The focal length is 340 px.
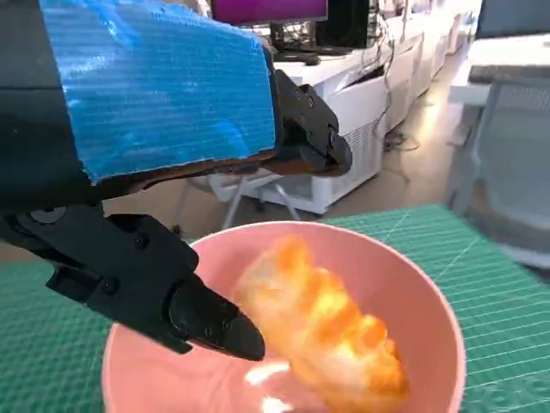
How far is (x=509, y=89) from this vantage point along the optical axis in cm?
77.7

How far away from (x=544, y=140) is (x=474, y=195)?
0.221m

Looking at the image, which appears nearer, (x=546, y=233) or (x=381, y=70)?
(x=546, y=233)

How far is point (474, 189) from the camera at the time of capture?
957 millimetres

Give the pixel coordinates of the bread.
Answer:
[334, 327]

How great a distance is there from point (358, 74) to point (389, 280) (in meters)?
1.611

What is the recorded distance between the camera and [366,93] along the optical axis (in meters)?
1.715

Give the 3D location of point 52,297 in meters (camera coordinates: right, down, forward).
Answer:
(-0.238, 0.095, 0.360)

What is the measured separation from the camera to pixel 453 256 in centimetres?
38.5

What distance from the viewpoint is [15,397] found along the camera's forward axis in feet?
0.858

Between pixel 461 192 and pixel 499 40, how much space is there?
0.494 meters

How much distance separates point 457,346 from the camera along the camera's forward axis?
17.4 cm

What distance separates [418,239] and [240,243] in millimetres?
249

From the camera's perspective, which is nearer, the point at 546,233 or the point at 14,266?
the point at 14,266

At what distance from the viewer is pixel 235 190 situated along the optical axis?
118.7 cm

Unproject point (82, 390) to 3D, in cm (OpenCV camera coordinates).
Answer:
(-15.2, 14.4, 26.4)

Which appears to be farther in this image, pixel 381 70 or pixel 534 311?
pixel 381 70

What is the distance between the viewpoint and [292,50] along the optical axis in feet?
5.171
